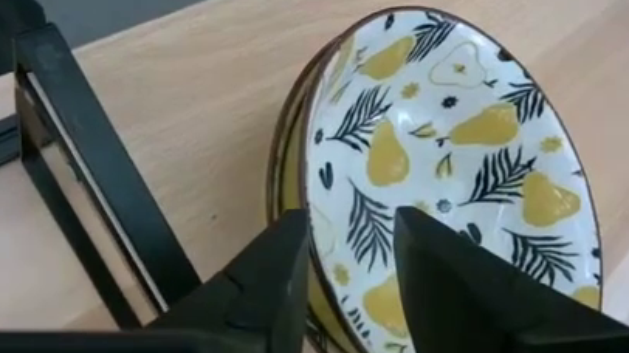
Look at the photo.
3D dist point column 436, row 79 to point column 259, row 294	135 millimeters
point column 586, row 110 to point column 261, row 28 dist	209 millimeters
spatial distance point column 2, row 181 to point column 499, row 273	284 millimeters
